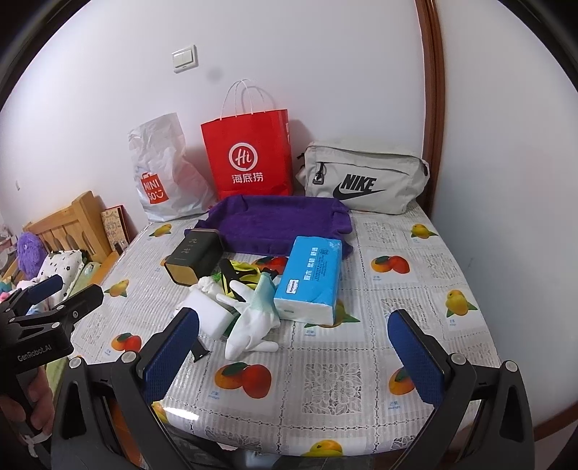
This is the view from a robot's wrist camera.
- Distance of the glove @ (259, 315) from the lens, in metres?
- About 0.307 metres from the camera.
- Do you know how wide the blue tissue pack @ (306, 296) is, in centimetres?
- Just about 8.9 centimetres.
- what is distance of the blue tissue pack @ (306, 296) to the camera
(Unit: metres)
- I'd estimate 0.317 metres.
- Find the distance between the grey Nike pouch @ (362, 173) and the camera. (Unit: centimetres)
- Approximately 55.2 centimetres.
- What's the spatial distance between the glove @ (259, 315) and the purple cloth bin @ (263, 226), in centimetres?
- 30.5 centimetres
